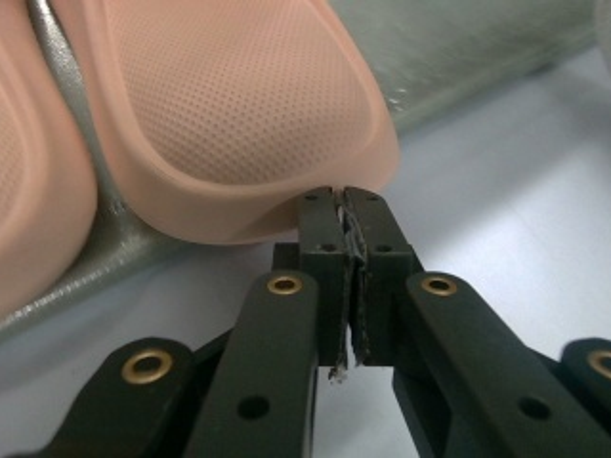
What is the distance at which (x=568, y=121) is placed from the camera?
0.597ft

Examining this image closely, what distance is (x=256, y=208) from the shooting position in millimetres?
103

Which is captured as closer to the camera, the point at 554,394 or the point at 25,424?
the point at 554,394

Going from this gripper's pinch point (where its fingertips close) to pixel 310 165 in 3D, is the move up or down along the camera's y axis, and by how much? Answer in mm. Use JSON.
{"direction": "up", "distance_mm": 18}

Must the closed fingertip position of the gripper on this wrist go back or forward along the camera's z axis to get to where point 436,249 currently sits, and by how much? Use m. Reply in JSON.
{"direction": "forward", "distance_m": 0.032}

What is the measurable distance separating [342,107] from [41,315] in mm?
104

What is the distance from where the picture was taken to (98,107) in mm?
110

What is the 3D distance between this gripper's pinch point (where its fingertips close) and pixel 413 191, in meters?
0.054

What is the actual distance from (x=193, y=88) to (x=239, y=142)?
0.063 ft

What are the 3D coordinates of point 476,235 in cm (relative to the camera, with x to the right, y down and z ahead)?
(6.1, 0.2, 14.7)

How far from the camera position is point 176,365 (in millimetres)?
60

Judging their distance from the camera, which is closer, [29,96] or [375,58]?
[29,96]

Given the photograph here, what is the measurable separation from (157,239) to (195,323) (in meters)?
0.029

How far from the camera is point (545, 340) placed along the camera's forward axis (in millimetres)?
129

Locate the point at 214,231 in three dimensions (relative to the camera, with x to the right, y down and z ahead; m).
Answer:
(-0.022, 0.001, 0.103)

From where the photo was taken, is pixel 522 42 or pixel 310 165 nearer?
pixel 310 165

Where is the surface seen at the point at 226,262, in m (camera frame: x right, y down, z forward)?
(-0.026, 0.011, 0.134)

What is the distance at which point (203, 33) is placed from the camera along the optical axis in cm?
11.9

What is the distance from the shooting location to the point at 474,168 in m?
0.163

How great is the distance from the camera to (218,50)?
114mm

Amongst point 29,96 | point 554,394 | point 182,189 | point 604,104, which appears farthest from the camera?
point 604,104

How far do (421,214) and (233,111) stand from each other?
79mm

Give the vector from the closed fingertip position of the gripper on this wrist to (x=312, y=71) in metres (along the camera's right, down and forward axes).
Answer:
(-0.010, -0.046, 0.005)

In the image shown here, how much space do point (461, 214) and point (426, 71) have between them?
0.249ft

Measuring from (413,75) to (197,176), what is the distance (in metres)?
0.127

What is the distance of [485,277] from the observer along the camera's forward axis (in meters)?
0.139

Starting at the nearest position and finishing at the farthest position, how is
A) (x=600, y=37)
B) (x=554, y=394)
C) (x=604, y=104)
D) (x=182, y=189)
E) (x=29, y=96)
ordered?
1. (x=554, y=394)
2. (x=182, y=189)
3. (x=29, y=96)
4. (x=600, y=37)
5. (x=604, y=104)
